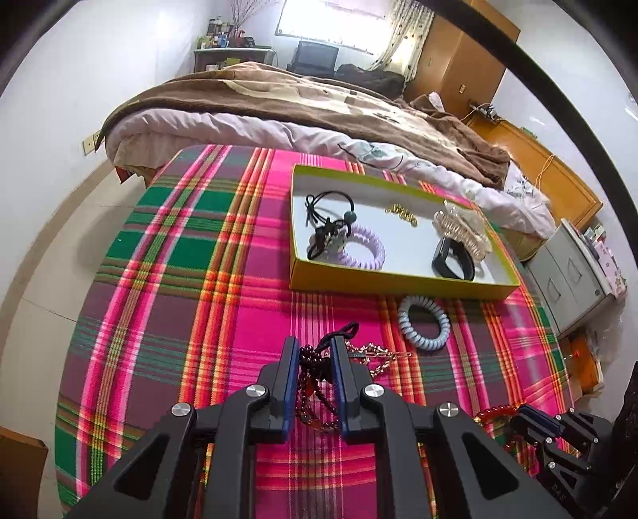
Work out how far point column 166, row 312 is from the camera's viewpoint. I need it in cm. About 15.1 centimeters.
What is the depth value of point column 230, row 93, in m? The depth is 0.603 meters.
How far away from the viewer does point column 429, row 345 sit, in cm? The depth is 18.1 centimeters.
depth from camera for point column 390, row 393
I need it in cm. It's about 7.4 centimeters away.
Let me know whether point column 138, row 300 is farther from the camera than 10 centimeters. Yep
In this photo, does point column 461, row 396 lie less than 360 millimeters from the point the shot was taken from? Yep
